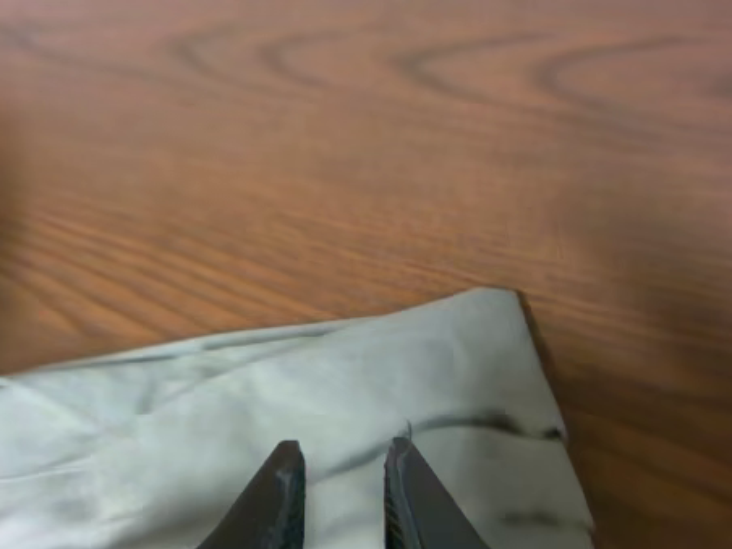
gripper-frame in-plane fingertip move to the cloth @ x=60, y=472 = 138 millimetres left / 114 millimetres down.
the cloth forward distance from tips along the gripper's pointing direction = 120 millimetres.
